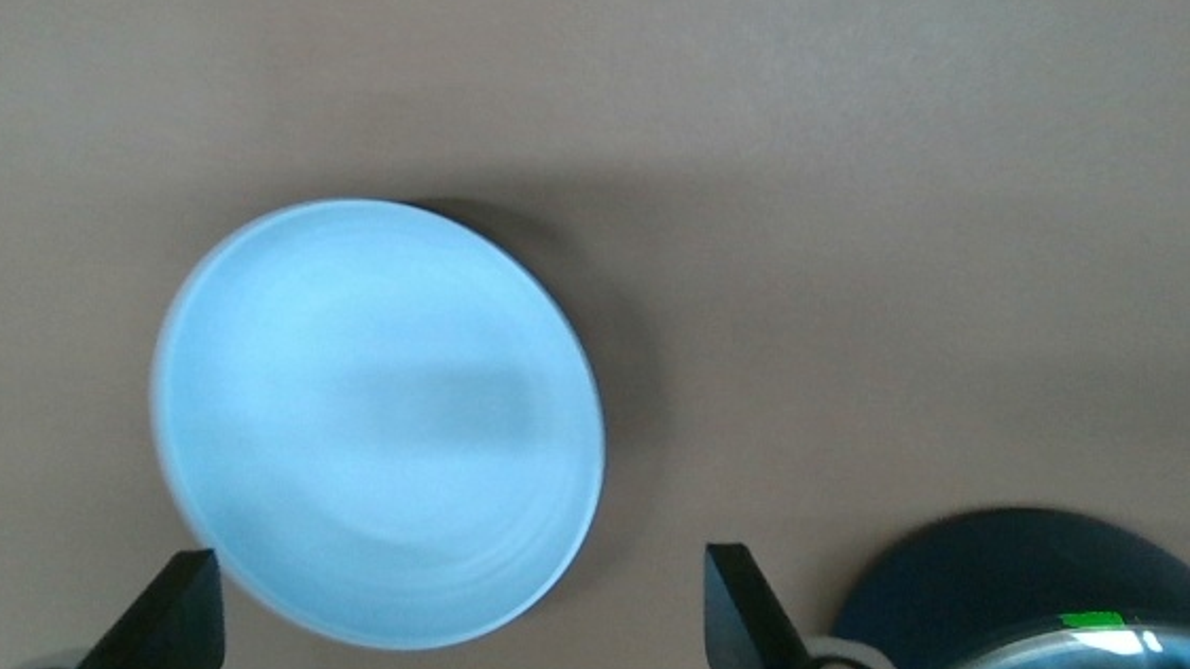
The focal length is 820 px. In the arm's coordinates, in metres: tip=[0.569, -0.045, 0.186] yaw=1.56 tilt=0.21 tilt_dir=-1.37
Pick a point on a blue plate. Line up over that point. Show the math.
Blue plate: pixel (382, 441)
Going straight down, the gripper lands at: (577, 341)
Offset right in the picture ≈ -0.089 m
Offset up in the picture ≈ -0.053 m
Picture right, in the arm's axes = (cos(yaw), sin(yaw)) = (cos(1.56), sin(1.56)) = (0.011, 1.000)
Picture up, in the arm's axes = (-sin(yaw), cos(yaw)) = (-1.000, 0.011)
Move = offset right * picture right + offset up * picture up = -0.089 * (0.011, 1.000) + (-0.053) * (-1.000, 0.011) = (0.052, -0.090) m
Target = tip + move = (0.569, -0.045) + (0.052, -0.090) = (0.621, -0.135) m
Distance to move = sqrt(0.052^2 + (-0.090)^2) = 0.104 m
Lined up to begin with (within 0.02 m)? 0.104 >= 0.02, so no
